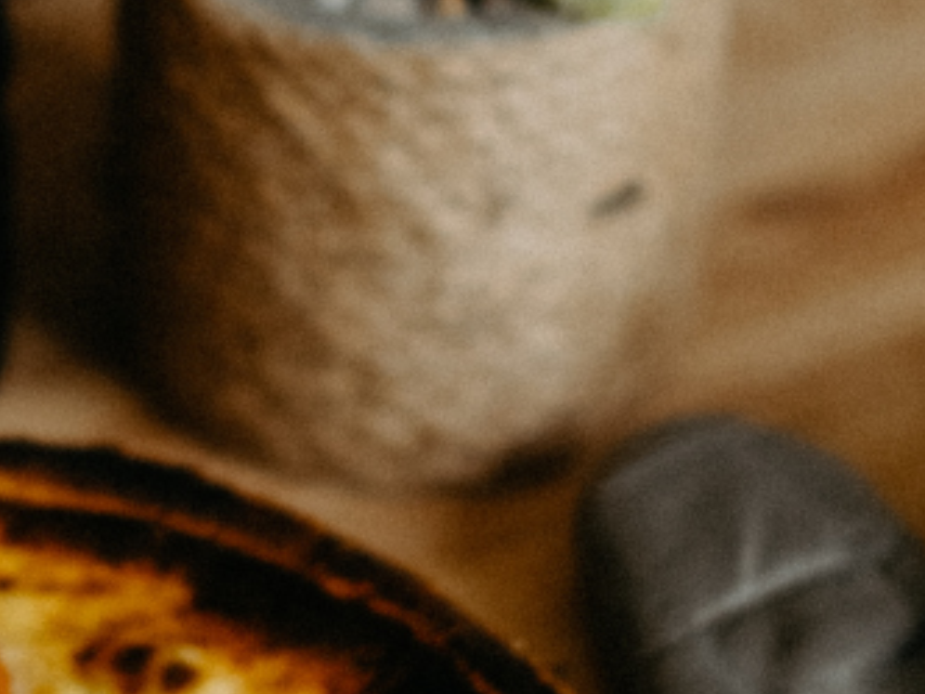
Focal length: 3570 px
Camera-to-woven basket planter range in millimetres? 689 millimeters.
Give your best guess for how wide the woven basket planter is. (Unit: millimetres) 114 millimeters.
